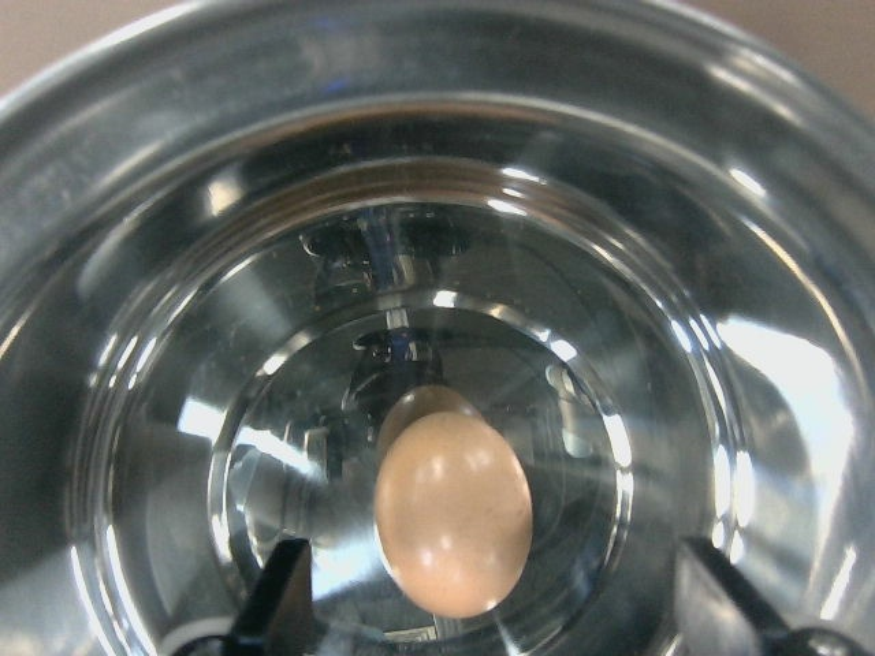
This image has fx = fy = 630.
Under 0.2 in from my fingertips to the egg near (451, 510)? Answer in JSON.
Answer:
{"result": false}
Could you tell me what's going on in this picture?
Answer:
A light brown egg sits in a shiny metal bowl, seen from above, with dark gripper fingers at the bottom edge.
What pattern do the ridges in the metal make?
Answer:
Concentric rings
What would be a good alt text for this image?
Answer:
A single egg resting in a shiny metal bowl, viewed from above.
